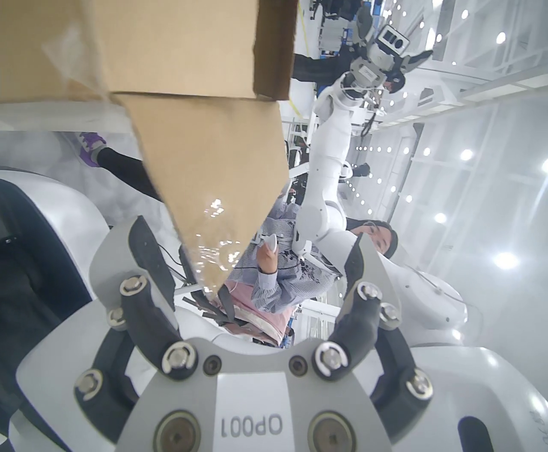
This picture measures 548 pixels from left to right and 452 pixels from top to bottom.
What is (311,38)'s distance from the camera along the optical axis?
4.920m

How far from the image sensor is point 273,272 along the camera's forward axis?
29.96 inches

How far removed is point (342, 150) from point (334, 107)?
10.8 centimetres

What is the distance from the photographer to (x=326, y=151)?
1.760ft

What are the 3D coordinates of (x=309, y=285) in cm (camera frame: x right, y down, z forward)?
(19.2, 24.6, 80.4)

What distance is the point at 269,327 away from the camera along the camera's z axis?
37.34 inches

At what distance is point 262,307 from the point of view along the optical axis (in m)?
0.833

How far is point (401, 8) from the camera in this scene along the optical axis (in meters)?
5.245

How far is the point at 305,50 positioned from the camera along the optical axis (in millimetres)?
4492

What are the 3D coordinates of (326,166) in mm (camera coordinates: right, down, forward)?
(177, -150, 543)

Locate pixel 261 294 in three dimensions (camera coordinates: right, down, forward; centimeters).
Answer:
(0.4, 28.0, 80.5)

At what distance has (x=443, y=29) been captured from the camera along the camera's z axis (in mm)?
5045

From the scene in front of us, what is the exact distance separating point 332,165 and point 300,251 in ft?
1.194

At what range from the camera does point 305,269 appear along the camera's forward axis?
2.709 feet
